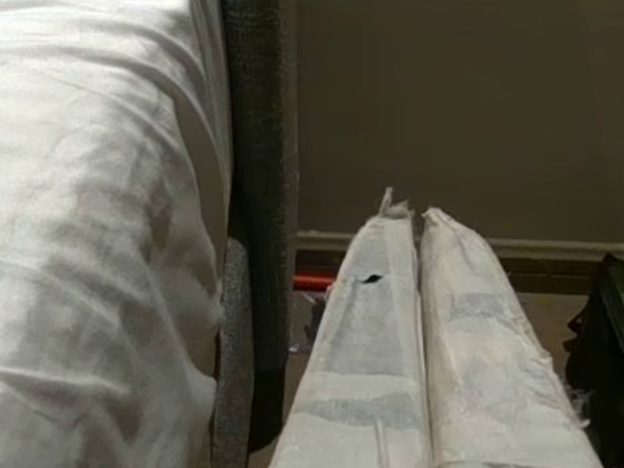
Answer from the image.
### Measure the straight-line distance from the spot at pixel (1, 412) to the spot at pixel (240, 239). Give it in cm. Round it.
45

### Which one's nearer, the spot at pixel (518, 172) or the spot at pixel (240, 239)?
spot at pixel (240, 239)

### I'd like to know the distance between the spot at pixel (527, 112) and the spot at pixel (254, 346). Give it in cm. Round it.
39

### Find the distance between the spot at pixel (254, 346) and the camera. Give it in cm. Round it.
82

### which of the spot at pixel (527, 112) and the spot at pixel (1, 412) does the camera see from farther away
spot at pixel (527, 112)

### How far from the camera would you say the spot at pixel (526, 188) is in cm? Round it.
100

